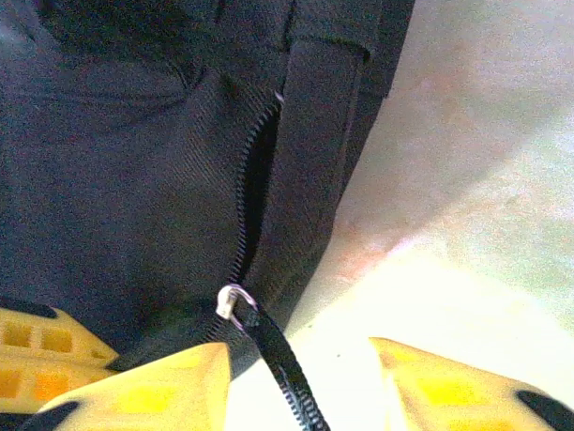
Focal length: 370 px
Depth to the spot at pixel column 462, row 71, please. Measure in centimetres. Somewhere near 13 centimetres.
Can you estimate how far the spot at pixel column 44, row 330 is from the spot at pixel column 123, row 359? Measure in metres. roughly 0.03 metres
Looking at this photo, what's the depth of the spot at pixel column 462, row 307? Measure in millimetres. I'd say 129 millimetres.
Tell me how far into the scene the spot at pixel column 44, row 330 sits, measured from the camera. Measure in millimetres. Its depth is about 128 millimetres.
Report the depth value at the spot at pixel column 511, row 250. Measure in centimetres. I'd estimate 12 centimetres.
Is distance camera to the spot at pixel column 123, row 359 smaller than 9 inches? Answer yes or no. Yes
